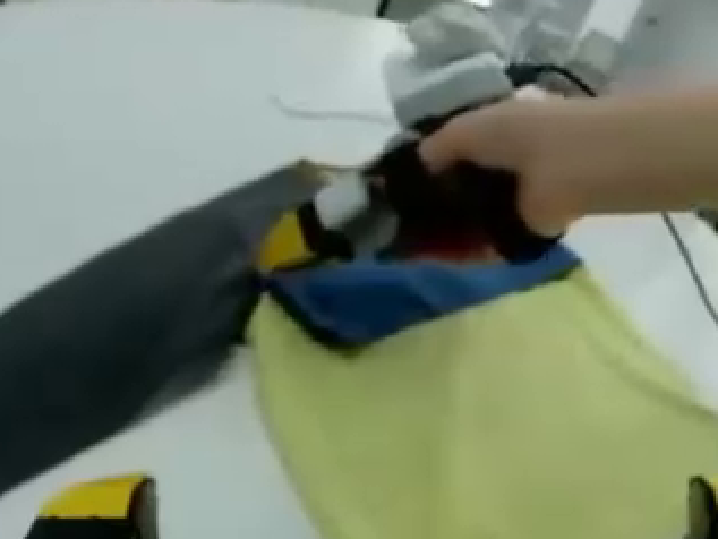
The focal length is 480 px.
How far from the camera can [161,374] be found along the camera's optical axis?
0.253 meters

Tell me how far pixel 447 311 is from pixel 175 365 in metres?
0.201

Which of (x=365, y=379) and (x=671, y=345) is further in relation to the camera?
(x=671, y=345)

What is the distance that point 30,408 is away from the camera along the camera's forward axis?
0.682 ft

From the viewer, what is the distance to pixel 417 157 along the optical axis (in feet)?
0.792

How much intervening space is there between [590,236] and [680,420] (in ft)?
0.869

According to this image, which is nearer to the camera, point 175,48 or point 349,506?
point 349,506

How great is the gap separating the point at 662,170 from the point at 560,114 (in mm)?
53

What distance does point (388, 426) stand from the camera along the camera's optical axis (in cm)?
26.9

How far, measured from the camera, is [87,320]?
0.262 m

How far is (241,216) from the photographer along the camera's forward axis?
377mm

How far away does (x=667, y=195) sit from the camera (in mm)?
176

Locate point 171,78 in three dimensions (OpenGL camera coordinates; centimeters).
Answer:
(-24.7, 24.3, -55.1)

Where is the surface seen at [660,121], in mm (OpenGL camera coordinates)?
(124, 64, -166)

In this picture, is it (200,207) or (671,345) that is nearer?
(200,207)

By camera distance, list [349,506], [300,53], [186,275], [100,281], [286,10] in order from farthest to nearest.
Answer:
1. [286,10]
2. [300,53]
3. [186,275]
4. [100,281]
5. [349,506]

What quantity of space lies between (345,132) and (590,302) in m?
0.333

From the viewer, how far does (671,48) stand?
152.74 inches

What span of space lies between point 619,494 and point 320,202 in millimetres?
270

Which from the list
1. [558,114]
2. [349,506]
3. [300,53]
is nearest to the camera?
[558,114]

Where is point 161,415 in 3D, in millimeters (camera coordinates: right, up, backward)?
(-108, -77, -236)

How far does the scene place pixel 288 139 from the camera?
1.649 feet

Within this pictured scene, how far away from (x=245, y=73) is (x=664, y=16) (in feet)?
17.297
